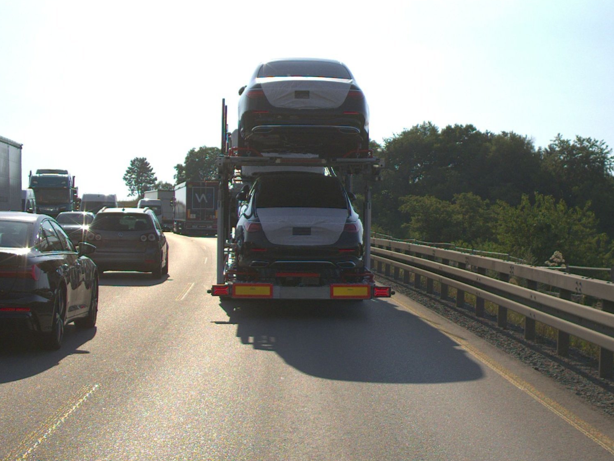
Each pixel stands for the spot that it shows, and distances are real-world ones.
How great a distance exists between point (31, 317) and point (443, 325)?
7215mm

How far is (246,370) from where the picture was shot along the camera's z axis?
44.4ft

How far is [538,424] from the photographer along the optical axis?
10201 millimetres

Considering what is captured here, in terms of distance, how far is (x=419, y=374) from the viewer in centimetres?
1336

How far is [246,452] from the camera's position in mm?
8932

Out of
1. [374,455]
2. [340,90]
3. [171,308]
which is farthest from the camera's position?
[171,308]

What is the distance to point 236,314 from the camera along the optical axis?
1950 cm

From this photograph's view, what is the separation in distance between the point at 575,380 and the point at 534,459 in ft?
14.4

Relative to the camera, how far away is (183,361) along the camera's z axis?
14.3 meters

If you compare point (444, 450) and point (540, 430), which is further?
point (540, 430)

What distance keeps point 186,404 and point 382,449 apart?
239 centimetres

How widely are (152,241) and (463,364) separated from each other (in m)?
16.8

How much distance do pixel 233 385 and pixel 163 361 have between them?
188 cm

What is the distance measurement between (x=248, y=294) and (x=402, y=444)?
1026cm

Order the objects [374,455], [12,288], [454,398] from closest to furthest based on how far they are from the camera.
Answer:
1. [374,455]
2. [454,398]
3. [12,288]

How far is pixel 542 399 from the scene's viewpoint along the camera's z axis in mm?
11617

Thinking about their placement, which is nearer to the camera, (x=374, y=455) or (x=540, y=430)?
(x=374, y=455)

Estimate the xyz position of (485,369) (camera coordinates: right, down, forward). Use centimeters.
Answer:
(175, 135, 1384)

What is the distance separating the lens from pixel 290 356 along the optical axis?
14.7 metres

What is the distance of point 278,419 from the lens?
33.6ft

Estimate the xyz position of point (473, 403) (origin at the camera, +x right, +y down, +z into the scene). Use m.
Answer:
(1.33, 1.37, 11.24)

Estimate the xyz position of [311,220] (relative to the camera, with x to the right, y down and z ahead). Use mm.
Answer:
(69, -130, 19264)

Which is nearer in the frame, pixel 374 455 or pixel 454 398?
pixel 374 455
